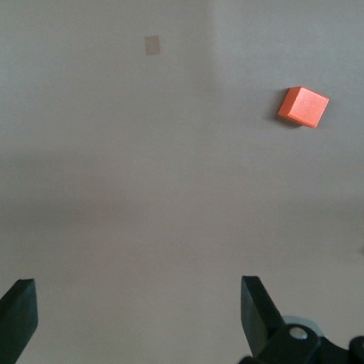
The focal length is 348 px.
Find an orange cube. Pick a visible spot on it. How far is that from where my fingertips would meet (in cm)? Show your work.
Where the fingertips would meet: pixel (141, 283), depth ≈ 16.4 cm
Orange cube: pixel (303, 108), depth ≈ 52.6 cm
Forward = object depth - fingertip depth = 52.6 - 16.4 = 36.2 cm
Right of the fingertips ≈ 22.4 cm
Down from the fingertips ≈ -13.1 cm
Total distance = sqrt(forward^2 + right^2 + down^2) = sqrt(36.2^2 + 22.4^2 + (-13.1)^2) = 44.5 cm
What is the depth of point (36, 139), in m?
0.57
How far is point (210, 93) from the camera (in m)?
0.56
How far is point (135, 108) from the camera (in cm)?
56.8
